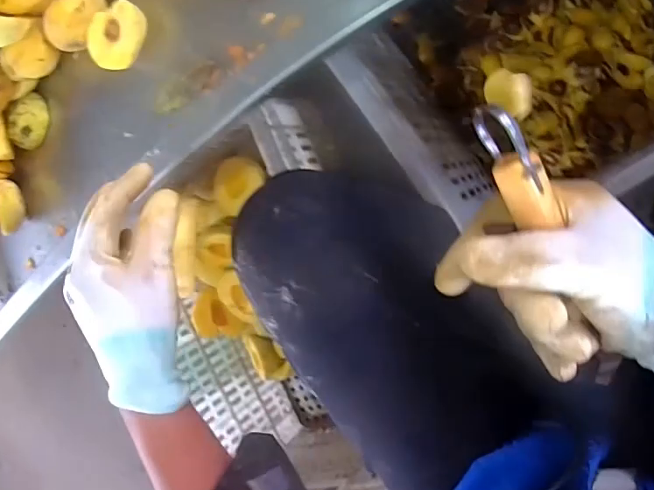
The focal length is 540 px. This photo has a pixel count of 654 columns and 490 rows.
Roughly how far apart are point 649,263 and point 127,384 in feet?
0.980

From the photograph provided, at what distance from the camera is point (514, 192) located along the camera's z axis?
0.790ft

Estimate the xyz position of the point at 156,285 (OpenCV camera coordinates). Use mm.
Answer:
(-100, 22, 307)

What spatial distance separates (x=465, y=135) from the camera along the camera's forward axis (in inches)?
27.79

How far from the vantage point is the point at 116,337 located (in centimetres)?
30.7

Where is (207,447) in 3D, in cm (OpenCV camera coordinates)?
(-8.4, 13.7, 34.6)

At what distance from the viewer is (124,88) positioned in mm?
496

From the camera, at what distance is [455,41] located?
2.299ft

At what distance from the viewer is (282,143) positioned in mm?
602

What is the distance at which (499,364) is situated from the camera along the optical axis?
1.360 feet

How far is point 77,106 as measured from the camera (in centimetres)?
55.0

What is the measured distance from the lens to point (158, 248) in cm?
31.5

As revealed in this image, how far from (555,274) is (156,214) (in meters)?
0.230

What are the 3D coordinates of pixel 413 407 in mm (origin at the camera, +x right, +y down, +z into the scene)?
(63, 117, 375)
